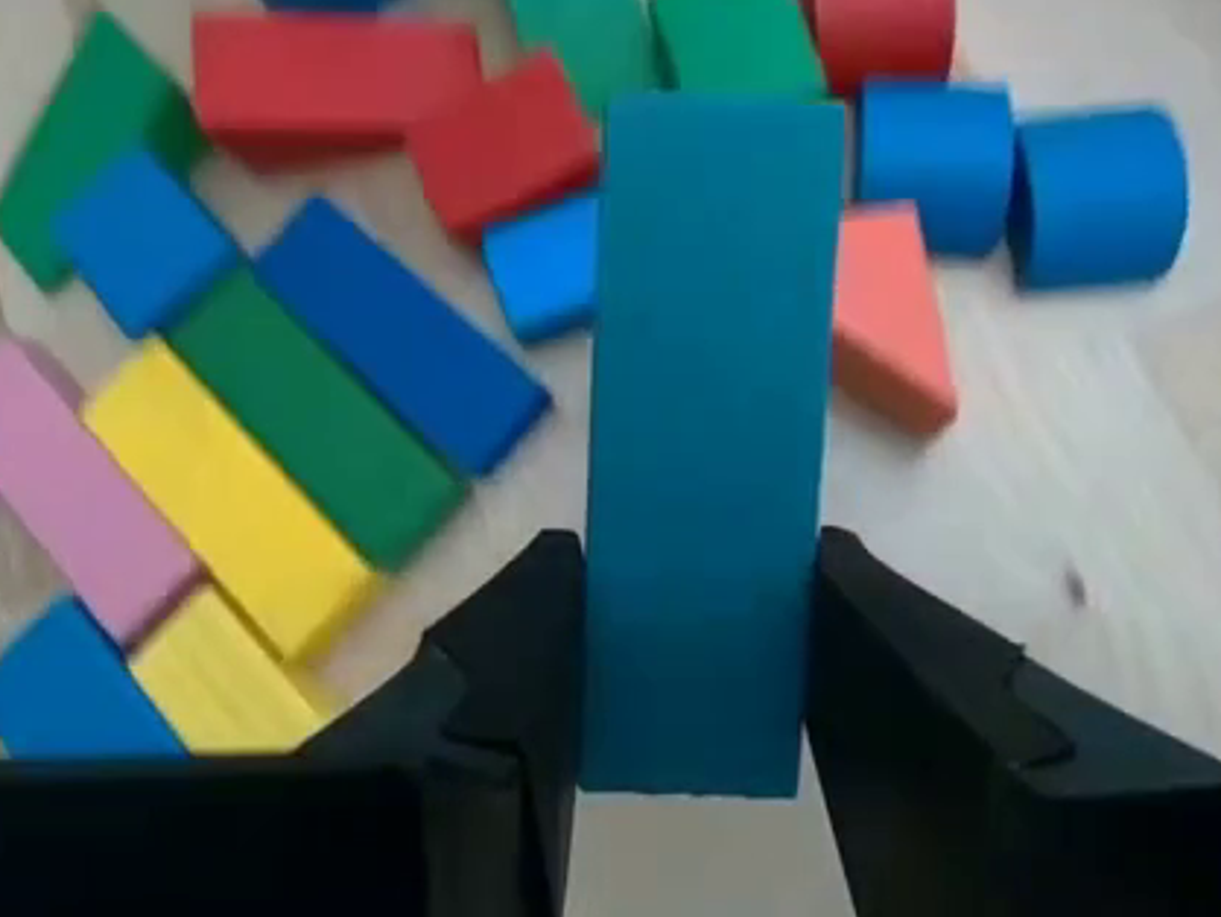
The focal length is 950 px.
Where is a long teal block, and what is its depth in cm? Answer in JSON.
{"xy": [705, 398], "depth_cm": 9.6}
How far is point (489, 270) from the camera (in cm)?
20.5
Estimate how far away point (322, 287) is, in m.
0.210
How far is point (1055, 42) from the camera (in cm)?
21.5
